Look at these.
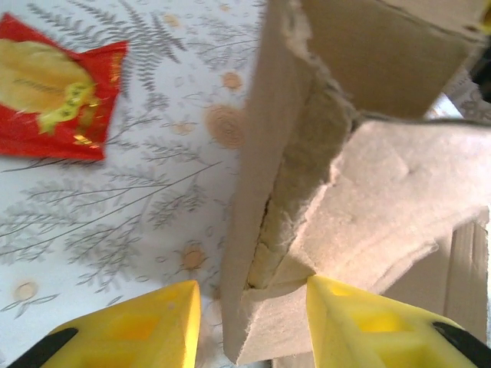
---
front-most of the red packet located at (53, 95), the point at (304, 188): the point at (304, 188)
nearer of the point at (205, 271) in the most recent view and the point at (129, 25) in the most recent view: the point at (205, 271) in the most recent view
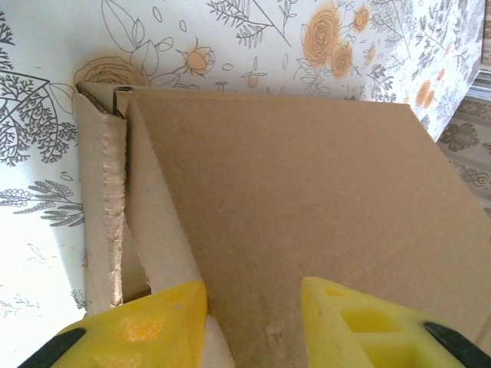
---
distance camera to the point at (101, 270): 15.7 cm
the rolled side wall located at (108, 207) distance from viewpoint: 13.5 cm
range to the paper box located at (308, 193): 14.5 cm
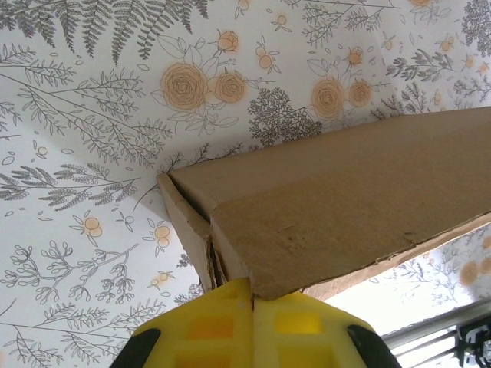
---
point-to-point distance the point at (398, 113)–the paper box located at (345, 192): 27.3 cm
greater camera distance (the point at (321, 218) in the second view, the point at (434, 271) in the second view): the point at (434, 271) in the second view
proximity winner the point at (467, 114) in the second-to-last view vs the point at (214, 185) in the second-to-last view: the point at (214, 185) in the second-to-last view
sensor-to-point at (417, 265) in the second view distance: 16.1 cm
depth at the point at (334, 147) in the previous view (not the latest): 17.9 cm
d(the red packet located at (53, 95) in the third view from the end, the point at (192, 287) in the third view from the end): 15.7 cm
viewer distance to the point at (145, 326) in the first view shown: 7.3 cm
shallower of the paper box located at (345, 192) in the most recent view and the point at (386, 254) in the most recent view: the point at (386, 254) in the most recent view
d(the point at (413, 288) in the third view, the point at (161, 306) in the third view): 33.2 cm
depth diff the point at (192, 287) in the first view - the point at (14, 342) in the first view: -5.6 cm
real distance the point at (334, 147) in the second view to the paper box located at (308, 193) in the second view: 4.8 cm
